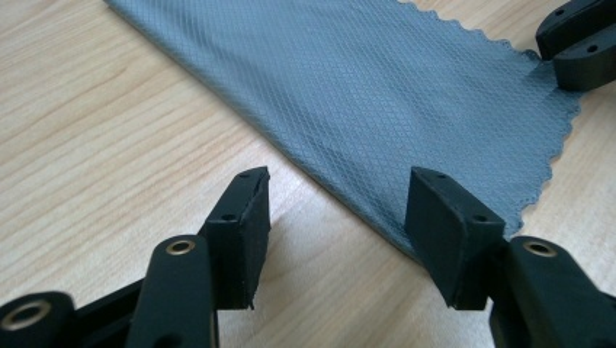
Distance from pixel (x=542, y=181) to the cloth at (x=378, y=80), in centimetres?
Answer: 7.8 centimetres
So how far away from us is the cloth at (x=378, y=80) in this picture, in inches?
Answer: 5.8 inches
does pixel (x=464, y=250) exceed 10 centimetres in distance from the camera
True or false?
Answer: false
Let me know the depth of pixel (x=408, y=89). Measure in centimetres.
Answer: 14.3 centimetres
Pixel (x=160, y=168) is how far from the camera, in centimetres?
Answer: 12.6 centimetres
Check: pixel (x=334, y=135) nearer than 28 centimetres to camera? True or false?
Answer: true
